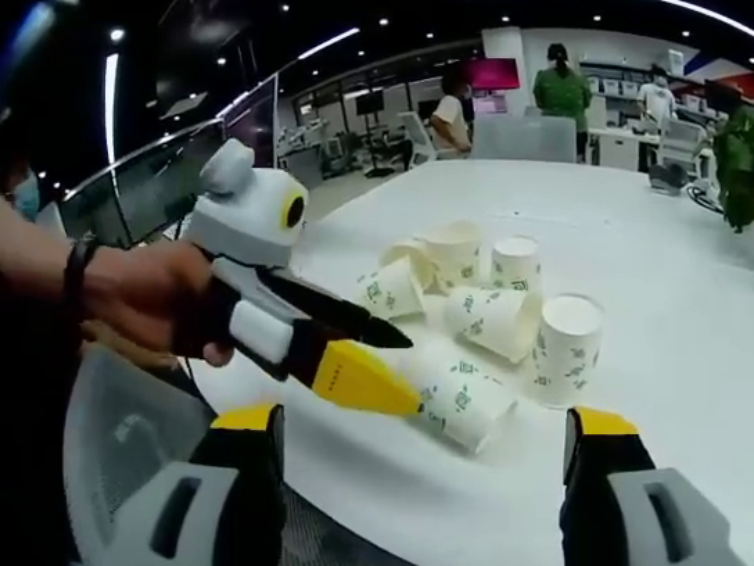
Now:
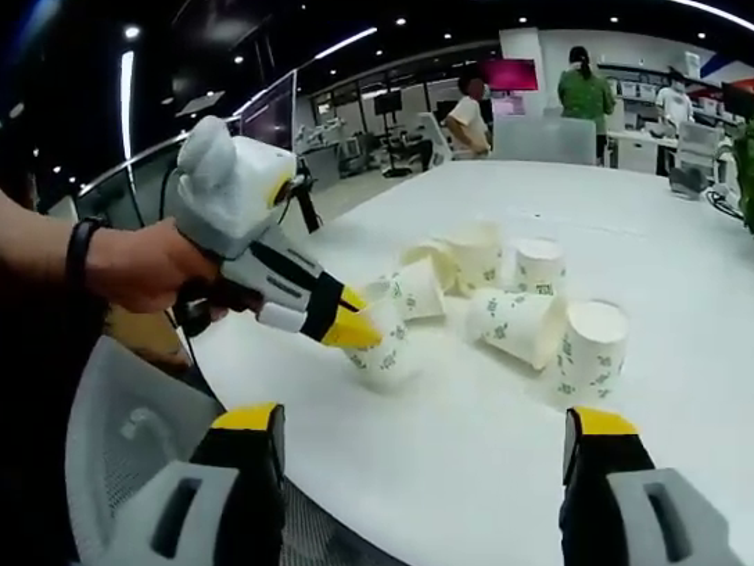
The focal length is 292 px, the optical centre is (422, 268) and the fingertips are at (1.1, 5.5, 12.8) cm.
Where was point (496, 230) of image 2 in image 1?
[475, 229]
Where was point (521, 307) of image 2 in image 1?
[496, 303]
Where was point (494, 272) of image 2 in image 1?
[471, 270]
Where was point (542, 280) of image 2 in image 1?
[517, 277]
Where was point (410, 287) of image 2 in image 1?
[390, 286]
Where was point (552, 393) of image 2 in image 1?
[529, 385]
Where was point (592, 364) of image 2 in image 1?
[566, 356]
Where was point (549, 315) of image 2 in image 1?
[524, 310]
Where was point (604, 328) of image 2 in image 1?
[577, 321]
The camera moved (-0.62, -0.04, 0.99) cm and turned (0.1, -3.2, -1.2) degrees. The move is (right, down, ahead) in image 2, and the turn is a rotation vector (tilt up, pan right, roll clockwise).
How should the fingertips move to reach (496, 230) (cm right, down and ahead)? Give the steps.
Same point in image 1: (475, 229)
Lens distortion: small
Corrected for the turn = (475, 229) rotated by (-0.1, 3.2, 1.2) degrees = (493, 230)
Shift in x = 493 - 496 = -3 px, too small to triangulate
Estimated depth ~ 35.7 cm
Right of the camera ~ 9.4 cm
Down from the camera ~ -4.7 cm
Offset = (right, down, depth) - fingertips = (9.4, -4.7, 35.7) - (1.1, 5.5, 12.8) = (8.3, -10.2, 22.9) cm
Between the fingers? no
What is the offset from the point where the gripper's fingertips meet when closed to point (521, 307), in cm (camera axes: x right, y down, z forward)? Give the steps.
Same point in image 1: (496, 303)
Lens distortion: small
Corrected for the turn = (496, 303) rotated by (-0.1, 3.2, 1.2) degrees = (513, 306)
Shift in x = 513 - 521 = -8 px, too small to triangulate
Estimated depth ~ 25.8 cm
Right of the camera ~ 9.2 cm
Down from the camera ~ 3.6 cm
Offset = (right, down, depth) - fingertips = (9.2, 3.6, 25.8) - (1.1, 5.5, 12.8) = (8.1, -1.9, 13.0) cm
Between the fingers? no
